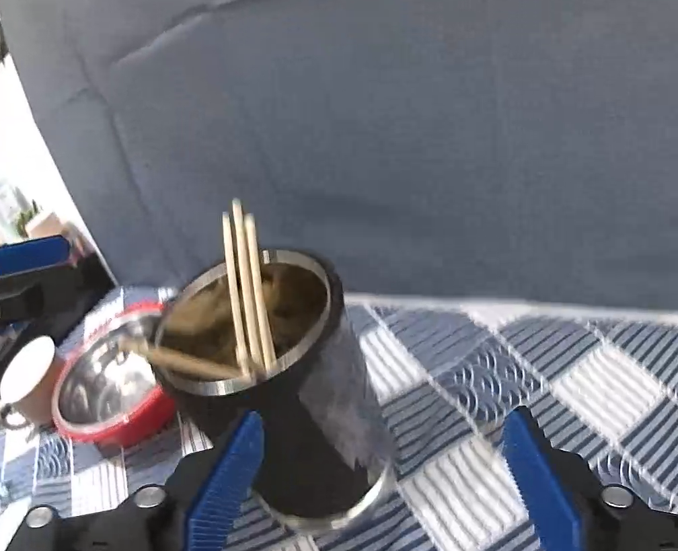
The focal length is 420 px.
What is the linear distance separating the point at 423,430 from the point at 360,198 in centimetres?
19.7

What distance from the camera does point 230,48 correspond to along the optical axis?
0.30 m

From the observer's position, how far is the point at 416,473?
0.27 meters

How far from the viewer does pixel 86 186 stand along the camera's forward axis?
1.599 feet

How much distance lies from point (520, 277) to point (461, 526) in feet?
0.71

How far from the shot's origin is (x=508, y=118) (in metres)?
0.26

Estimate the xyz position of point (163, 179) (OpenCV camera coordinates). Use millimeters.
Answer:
(-196, -108, 423)

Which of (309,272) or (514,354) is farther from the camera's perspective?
(514,354)

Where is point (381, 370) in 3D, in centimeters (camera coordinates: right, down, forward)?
(3.6, 8.2, 35.2)

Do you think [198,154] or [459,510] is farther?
[198,154]

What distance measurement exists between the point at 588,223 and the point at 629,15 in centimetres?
16.7

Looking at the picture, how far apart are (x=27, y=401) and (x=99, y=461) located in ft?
0.39

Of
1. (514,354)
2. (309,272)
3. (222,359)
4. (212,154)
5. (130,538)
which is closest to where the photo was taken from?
(130,538)

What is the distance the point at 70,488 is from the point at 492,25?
1.756ft

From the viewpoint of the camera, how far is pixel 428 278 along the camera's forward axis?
1.244 feet

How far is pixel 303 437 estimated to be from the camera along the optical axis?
18.6cm

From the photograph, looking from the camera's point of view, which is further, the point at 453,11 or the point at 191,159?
the point at 191,159

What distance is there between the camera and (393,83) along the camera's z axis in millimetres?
274

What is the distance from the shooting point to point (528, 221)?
30.3 centimetres

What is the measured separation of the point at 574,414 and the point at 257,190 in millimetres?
337

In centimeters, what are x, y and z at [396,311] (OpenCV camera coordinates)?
(5.6, 3.5, 40.4)

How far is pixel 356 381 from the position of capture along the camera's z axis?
204mm

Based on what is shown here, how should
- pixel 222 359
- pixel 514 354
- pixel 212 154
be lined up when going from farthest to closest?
pixel 212 154
pixel 514 354
pixel 222 359
